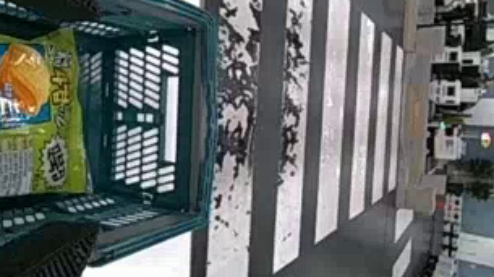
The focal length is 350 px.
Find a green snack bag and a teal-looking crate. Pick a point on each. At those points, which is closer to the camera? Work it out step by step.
Green snack bag: at (8, 110), depth ≈ 29.0 cm
Teal-looking crate: at (148, 49), depth ≈ 38.2 cm
Depths: 29.0 < 38.2
Answer: green snack bag
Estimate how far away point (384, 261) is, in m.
5.491
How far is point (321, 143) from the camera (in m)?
3.025
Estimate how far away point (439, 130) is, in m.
7.865
